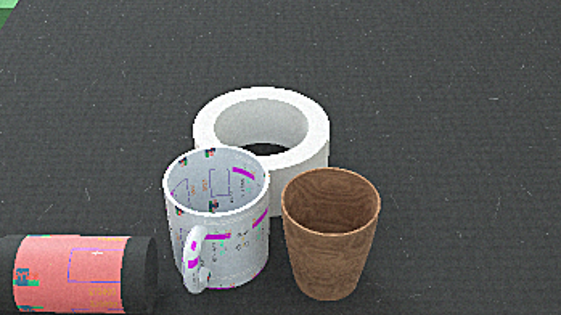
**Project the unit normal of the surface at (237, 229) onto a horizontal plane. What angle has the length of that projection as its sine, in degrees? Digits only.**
89

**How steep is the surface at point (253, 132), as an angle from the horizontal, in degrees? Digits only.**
90

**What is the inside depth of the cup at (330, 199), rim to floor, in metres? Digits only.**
0.071

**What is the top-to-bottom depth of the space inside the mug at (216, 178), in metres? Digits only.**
0.068

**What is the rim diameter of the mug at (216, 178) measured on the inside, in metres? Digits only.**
0.066

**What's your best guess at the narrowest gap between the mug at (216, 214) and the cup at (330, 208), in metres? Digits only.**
0.011

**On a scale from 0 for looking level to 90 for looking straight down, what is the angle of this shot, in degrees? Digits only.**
40

